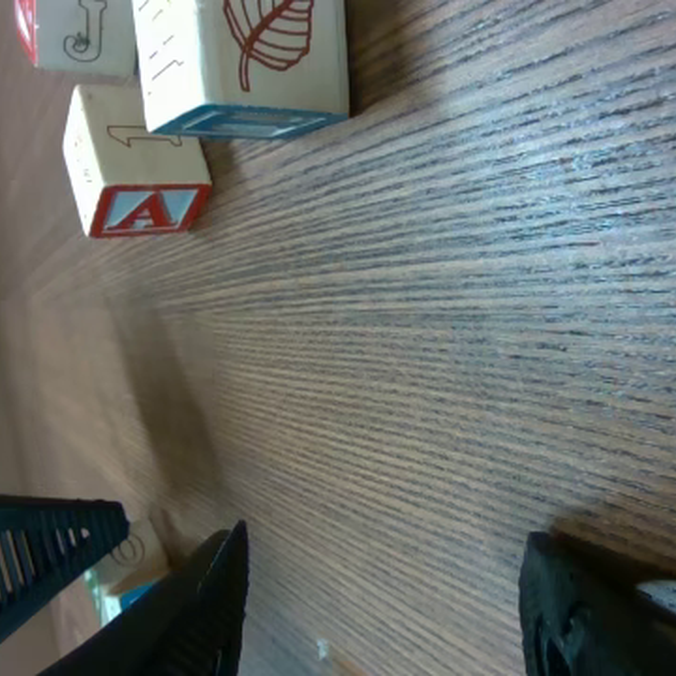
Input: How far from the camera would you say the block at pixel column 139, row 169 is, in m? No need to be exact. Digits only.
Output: 0.16
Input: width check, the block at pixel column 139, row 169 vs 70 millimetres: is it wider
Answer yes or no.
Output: no
